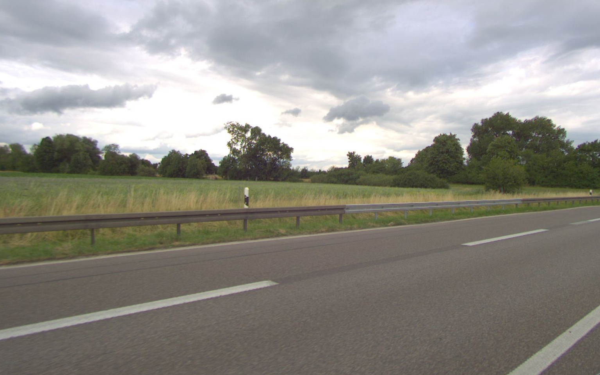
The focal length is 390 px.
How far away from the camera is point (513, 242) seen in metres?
10.3

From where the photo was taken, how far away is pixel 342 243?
381 inches

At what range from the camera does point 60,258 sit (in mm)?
7303

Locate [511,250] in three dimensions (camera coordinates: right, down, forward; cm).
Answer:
(481, 138, 890)

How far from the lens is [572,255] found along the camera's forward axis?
8311 mm

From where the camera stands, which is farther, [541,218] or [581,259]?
[541,218]

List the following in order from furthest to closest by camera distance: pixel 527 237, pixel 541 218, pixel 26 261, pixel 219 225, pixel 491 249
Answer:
pixel 541 218, pixel 219 225, pixel 527 237, pixel 491 249, pixel 26 261

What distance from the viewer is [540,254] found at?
8.53 meters

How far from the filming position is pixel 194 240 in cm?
931

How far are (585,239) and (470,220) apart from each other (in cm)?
575

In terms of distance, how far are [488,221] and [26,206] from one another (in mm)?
16337

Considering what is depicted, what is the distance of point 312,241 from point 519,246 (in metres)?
5.08

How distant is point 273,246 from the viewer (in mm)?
9068

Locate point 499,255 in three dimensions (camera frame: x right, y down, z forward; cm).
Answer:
(427, 140, 834)

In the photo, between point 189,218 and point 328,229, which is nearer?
point 189,218

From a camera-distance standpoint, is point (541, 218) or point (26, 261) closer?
point (26, 261)

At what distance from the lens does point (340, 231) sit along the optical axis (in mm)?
11991

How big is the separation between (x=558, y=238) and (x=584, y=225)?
199 inches

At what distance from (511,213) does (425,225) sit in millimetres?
8904

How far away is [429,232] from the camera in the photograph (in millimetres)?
12224

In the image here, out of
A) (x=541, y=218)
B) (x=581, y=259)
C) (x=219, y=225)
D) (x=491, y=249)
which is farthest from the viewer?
(x=541, y=218)

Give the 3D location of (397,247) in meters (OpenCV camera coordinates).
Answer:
(2.29, 1.36, 9.09)

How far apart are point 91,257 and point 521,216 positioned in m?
18.7
